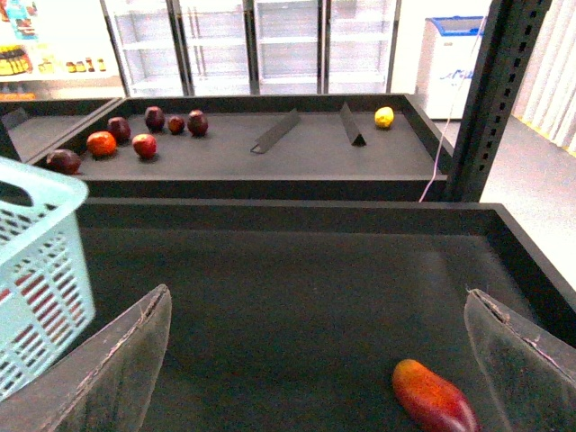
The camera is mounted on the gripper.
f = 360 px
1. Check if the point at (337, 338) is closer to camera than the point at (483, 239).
Yes.
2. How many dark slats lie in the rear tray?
Two
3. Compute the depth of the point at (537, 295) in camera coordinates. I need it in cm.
59.8 cm.
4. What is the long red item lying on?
The front black surface
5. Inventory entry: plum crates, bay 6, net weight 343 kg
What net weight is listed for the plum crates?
The listed net weight is 343 kg.
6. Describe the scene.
A black display stand with a front and a rear section holds a few red, dark red and yellow produce-like items, with a pale green basket at the left. White shelving units and a white box with a blue top stand in the background. Two gripper fingers show at the lower edges of the view.
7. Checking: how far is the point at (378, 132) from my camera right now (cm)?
130.0 cm.
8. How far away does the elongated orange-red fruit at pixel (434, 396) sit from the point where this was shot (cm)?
43.7 cm.
